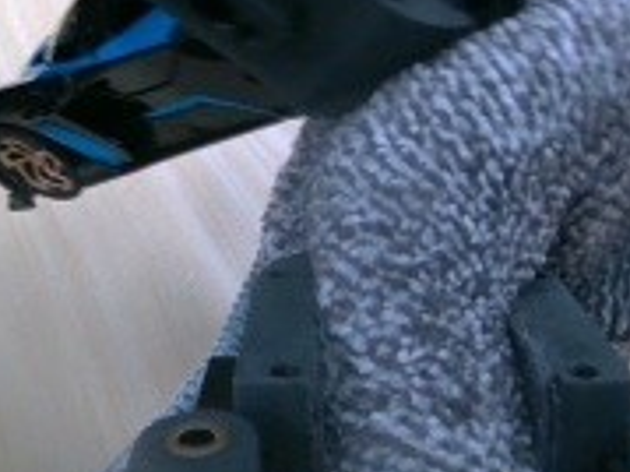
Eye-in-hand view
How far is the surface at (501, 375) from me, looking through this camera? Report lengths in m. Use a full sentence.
From the lens, the surface at (501, 375) is about 0.083 m away.
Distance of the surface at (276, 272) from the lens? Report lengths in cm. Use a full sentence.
Relative to the camera, the surface at (276, 272) sits at a depth of 9.6 cm.
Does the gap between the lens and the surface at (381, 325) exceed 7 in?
no
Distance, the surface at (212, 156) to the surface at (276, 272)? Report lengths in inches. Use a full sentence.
The straight-line distance between the surface at (212, 156) and the surface at (276, 272) is 7.7 in.
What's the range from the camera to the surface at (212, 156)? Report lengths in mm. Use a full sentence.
The distance between the lens and the surface at (212, 156) is 285 mm.
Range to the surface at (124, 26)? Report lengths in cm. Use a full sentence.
From the viewpoint of this photo, the surface at (124, 26) is 13.2 cm away.
